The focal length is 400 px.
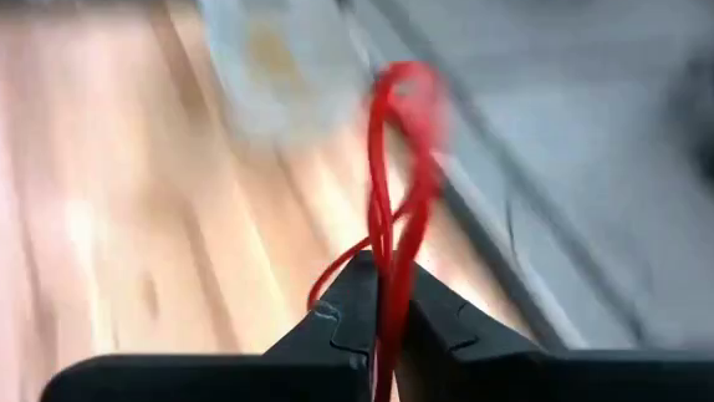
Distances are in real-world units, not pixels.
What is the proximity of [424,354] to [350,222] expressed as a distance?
30.8cm

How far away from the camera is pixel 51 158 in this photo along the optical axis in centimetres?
33.9

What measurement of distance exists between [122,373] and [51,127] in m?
0.42

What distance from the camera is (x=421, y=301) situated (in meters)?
0.08

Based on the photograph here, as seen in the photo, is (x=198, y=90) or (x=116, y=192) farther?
(x=198, y=90)

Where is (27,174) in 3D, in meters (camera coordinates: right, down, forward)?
(-0.273, -0.022, 0.326)

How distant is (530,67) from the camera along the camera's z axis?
7.262ft

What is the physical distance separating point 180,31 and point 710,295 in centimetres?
203.6

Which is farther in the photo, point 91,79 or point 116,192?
point 91,79

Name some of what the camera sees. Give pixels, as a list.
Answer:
- short curl (322, 276)
- red rubber band (402, 156)

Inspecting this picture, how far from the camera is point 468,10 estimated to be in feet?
7.89

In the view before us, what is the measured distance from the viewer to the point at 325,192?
0.39 meters

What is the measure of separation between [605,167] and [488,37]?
0.95 m

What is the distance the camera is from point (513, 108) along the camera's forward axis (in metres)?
1.99

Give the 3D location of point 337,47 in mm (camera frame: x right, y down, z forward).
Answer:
(-21, -167, 441)

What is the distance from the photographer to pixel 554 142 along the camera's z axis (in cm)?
191.4

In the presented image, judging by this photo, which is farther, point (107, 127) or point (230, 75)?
point (230, 75)

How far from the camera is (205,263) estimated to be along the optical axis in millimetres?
321
